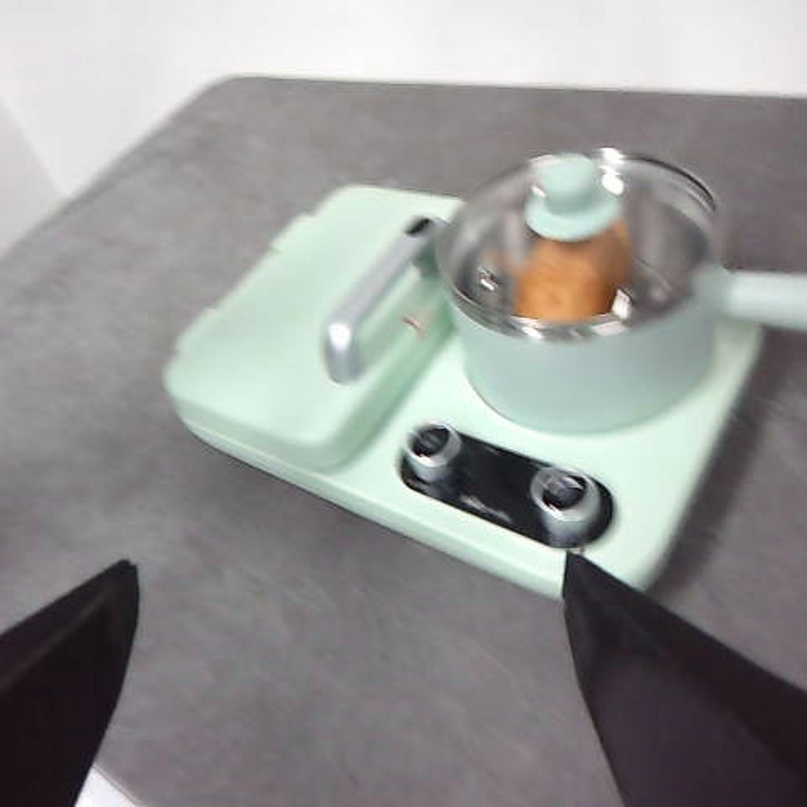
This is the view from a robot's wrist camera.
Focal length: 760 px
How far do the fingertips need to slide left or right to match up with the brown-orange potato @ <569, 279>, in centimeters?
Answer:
From here, 12.4 centimeters to the right.
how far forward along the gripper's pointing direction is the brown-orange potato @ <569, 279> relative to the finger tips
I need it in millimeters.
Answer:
323 millimeters.
